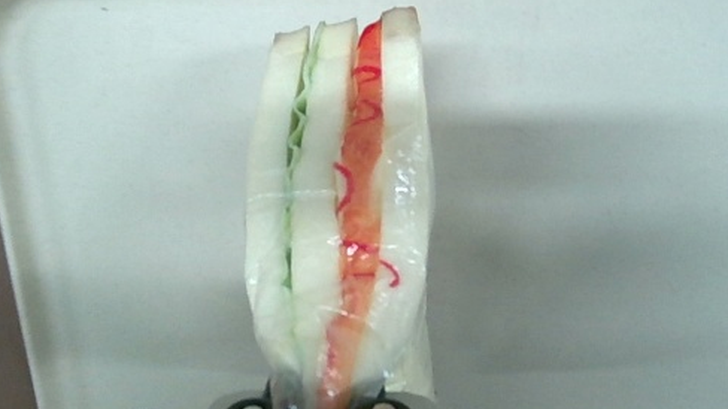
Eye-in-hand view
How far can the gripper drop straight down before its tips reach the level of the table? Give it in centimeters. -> Approx. 10.6 cm
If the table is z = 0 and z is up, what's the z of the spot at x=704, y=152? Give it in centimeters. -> Approx. 0.0 cm
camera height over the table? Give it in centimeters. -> Approx. 25.0 cm
